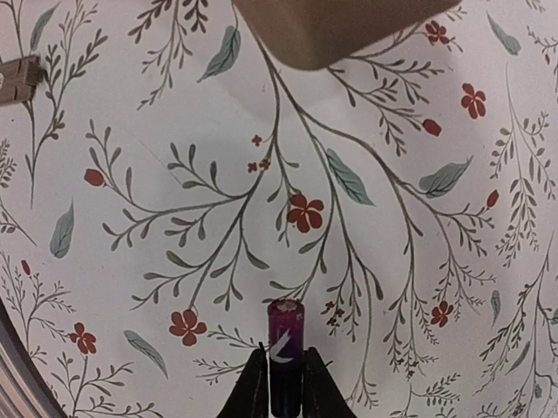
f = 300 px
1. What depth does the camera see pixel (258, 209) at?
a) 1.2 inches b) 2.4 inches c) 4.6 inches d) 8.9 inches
c)
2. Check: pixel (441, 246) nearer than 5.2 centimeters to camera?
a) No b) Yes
a)
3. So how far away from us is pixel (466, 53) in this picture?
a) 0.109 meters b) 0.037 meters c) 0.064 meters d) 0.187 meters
a)
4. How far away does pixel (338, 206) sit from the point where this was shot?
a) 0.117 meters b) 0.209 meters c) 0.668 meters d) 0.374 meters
a)
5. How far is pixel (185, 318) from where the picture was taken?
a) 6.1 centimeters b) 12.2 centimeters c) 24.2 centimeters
b)
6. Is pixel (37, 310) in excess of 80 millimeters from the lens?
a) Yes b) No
a)
